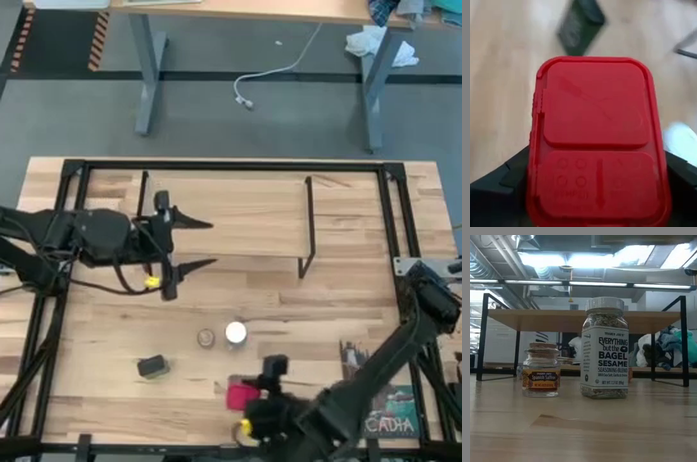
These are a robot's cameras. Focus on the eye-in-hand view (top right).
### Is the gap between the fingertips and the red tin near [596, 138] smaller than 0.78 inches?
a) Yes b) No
b

